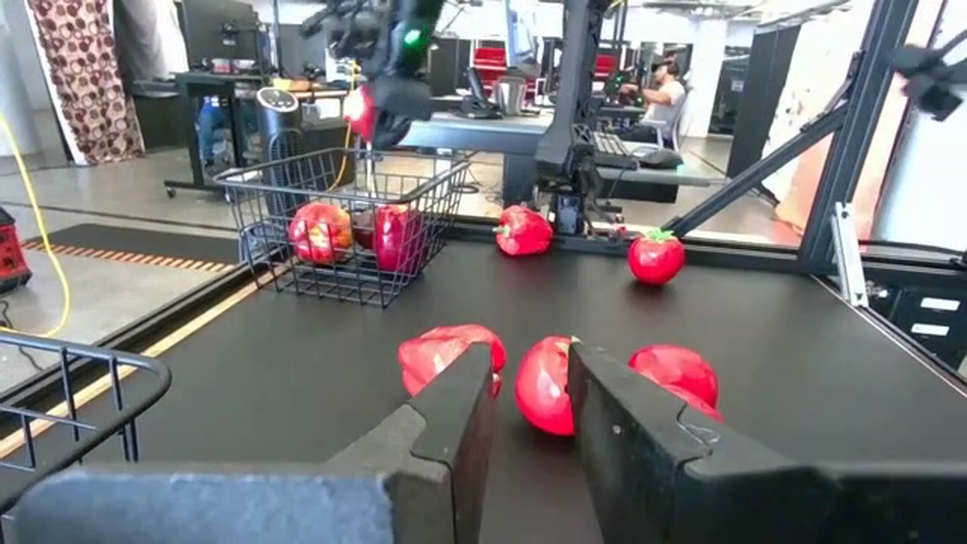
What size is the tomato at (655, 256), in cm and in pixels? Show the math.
Physical size ≈ 6.9 cm
Endpoints: (636, 276), (676, 237)
Apparent size = √((676 - 636)² + (276 - 237)²) = 56 px
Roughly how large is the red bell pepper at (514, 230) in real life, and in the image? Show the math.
Physical size ≈ 8.3 cm
Endpoints: (494, 230), (552, 230)
Apparent size = 552 - 494 = 58 px
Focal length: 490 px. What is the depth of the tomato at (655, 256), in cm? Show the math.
Distance = focal length × physical size / apparent size = 490 × 6.9 / 56 = 60.4 cm
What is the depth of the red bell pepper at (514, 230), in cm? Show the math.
Distance = focal length × physical size / apparent size = 490 × 8.3 / 58 = 70.1 cm
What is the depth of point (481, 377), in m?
0.086
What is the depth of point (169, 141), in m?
5.026
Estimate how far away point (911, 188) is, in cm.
325.0
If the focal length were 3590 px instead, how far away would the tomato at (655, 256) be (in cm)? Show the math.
Distance = focal length × physical size / apparent size = 3590 × 6.9 / 56 = 442.3 cm
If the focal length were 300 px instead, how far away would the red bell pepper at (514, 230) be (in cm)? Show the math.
Distance = focal length × physical size / apparent size = 300 × 8.3 / 58 = 42.9 cm
